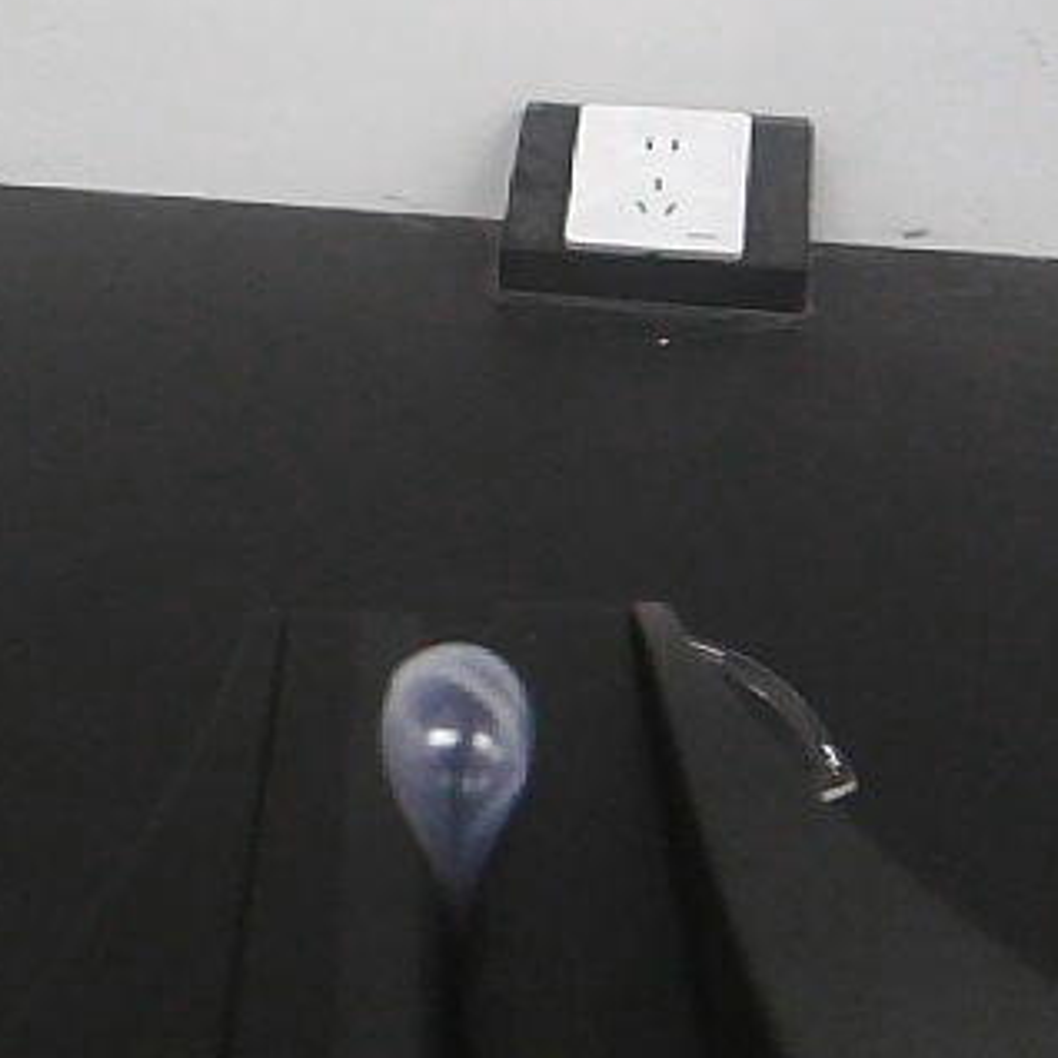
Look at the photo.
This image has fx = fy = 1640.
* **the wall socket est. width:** 8.4 cm
